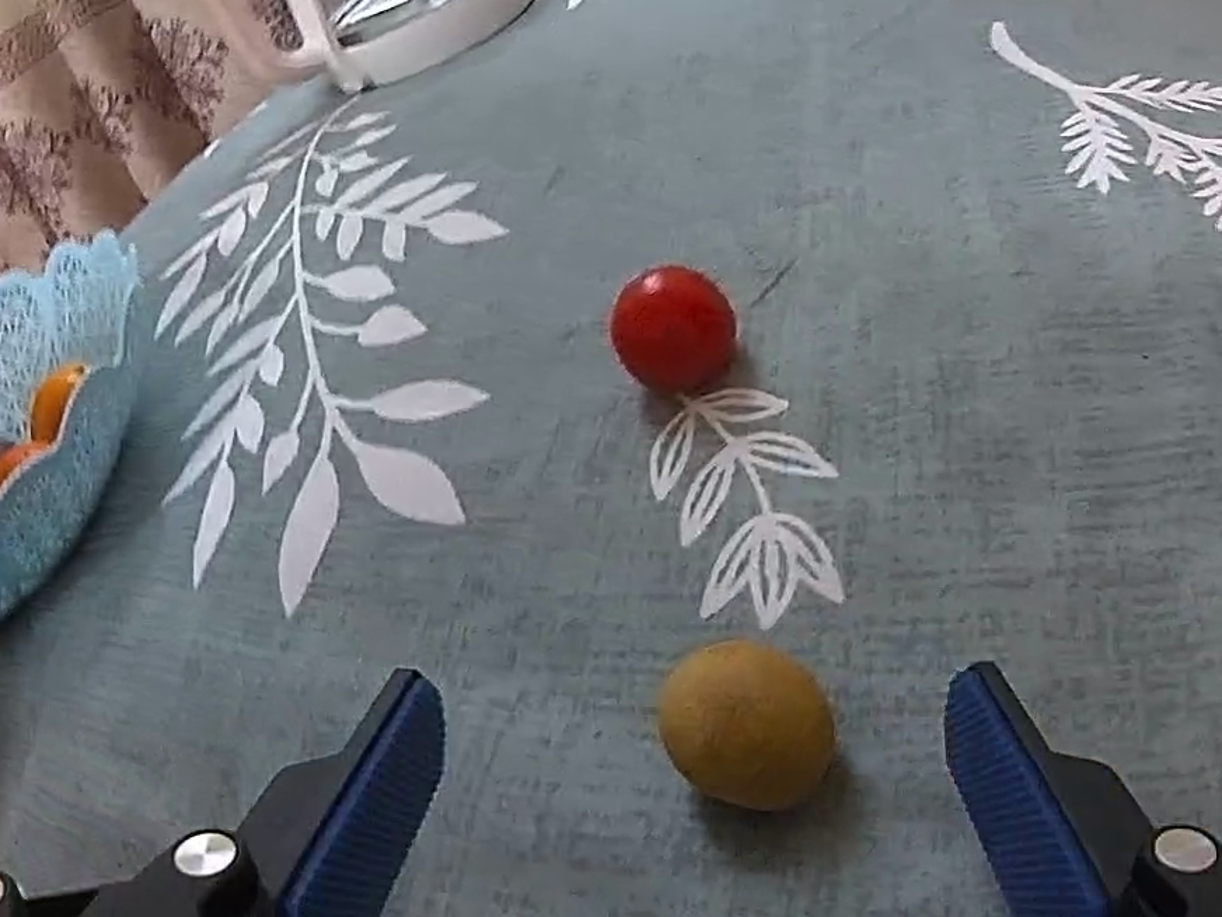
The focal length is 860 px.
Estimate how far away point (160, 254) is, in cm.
37.6
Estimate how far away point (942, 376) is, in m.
0.183
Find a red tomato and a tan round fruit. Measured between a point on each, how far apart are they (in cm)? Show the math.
Red tomato: at (674, 327), depth ≈ 19.3 cm
Tan round fruit: at (746, 725), depth ≈ 12.4 cm
Gap in the image plane ≈ 7.0 cm
Depth gap = 19.3 - 12.4 = 6.9 cm
Total distance = √(gap in the image plane² + depth gap²) = √(7.0² + 6.9²) = 9.8 cm
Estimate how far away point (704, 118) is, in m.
0.291
